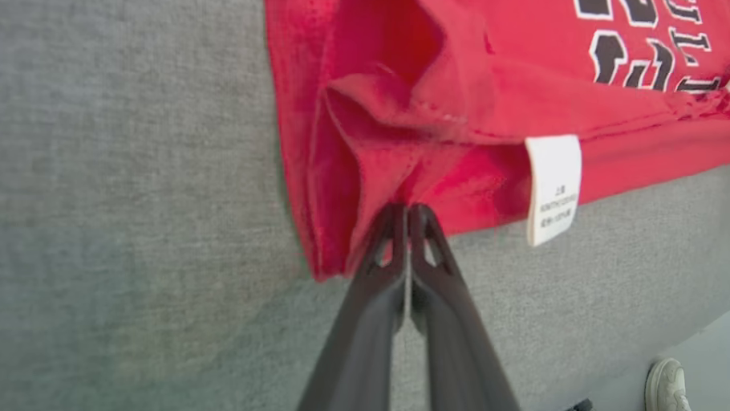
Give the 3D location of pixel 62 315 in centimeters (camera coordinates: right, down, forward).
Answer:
(-6.5, 2.4, 8.7)

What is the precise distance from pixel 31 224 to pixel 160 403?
0.050 metres

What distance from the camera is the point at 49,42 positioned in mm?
83

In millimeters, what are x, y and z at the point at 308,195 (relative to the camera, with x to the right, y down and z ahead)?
(-15, -3, 108)

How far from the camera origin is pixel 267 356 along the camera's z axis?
0.358 feet

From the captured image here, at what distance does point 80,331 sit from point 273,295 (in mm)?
43

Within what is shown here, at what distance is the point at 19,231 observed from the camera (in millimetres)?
82

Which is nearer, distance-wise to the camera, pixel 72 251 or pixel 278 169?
pixel 72 251

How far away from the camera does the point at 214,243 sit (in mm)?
101

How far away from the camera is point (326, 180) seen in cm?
11.0

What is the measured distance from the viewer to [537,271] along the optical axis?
162 millimetres

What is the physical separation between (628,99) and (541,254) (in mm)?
90

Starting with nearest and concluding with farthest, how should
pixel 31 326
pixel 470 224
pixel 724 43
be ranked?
pixel 31 326, pixel 470 224, pixel 724 43

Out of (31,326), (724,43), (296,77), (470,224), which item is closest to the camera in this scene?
(31,326)

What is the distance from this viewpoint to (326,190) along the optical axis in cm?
11.1

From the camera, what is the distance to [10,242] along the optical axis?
8.1 cm

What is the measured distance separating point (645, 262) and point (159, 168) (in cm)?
24.2

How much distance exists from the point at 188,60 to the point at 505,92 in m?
0.101

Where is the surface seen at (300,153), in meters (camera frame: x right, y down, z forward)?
(-0.017, -0.014, 0.107)

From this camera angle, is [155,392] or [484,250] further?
[484,250]

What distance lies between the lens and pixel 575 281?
177 millimetres

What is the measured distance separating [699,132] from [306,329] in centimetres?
24.7
